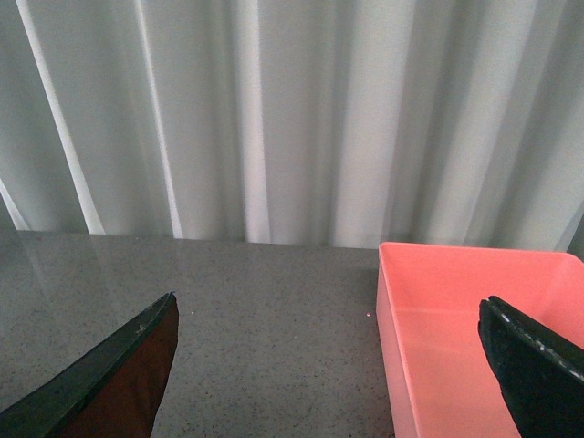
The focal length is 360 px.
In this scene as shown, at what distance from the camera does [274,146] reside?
1.891 feet

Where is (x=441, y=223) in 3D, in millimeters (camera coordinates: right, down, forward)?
(252, 0, 614)

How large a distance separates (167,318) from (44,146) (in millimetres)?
689

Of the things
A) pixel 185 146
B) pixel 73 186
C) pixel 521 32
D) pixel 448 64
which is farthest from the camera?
pixel 73 186

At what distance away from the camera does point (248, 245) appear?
65.7 centimetres

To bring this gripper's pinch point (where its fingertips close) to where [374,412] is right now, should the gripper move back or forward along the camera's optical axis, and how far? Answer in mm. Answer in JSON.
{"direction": "forward", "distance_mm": 276}

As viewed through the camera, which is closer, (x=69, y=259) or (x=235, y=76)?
(x=235, y=76)

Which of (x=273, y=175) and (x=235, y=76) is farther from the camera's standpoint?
(x=273, y=175)

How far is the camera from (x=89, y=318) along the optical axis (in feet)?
1.626

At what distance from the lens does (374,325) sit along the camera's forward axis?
482 mm

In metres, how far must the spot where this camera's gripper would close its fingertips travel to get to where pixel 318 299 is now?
0.439

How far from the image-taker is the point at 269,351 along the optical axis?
44.6 cm

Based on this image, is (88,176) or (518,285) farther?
(88,176)

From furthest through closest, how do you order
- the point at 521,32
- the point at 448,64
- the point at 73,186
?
1. the point at 73,186
2. the point at 448,64
3. the point at 521,32

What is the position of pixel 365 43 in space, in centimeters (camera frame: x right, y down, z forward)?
(10.0, -24.5, 49.2)

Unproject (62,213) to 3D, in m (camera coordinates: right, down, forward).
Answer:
(-0.443, -0.020, 0.695)

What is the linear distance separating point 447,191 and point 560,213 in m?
0.168

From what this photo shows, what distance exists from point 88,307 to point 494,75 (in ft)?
2.116

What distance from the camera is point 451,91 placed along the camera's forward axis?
52.9 cm

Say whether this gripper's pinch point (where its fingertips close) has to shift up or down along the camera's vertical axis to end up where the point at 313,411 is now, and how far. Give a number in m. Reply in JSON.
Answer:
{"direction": "down", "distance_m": 0.174}

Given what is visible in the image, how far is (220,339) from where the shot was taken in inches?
18.17

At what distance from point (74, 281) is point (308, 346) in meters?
0.384

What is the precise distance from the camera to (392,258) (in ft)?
1.579

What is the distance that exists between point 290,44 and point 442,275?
1.243 ft

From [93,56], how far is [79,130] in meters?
0.118

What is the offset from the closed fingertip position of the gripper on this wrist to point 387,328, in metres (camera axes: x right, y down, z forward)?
(0.096, 0.092, 0.295)

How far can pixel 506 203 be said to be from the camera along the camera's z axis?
600 mm
